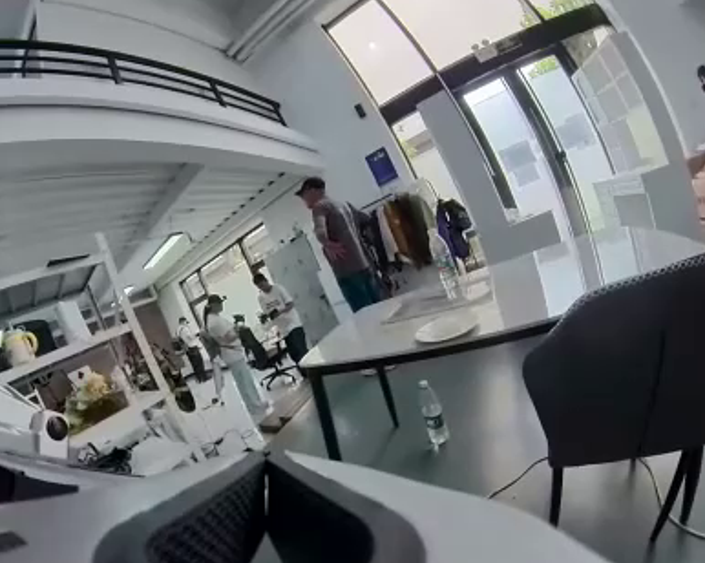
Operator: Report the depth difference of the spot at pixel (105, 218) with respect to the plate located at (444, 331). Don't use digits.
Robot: one hundred sixty-four centimetres
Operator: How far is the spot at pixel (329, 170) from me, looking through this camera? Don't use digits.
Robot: four hundred two centimetres
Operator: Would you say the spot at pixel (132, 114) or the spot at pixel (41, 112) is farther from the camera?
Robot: the spot at pixel (132, 114)
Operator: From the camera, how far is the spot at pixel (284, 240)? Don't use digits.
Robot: four hundred twenty-seven centimetres
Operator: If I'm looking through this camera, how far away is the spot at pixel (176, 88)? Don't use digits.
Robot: two hundred twenty-one centimetres
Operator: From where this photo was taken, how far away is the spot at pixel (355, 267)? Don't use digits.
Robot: two hundred twenty-two centimetres
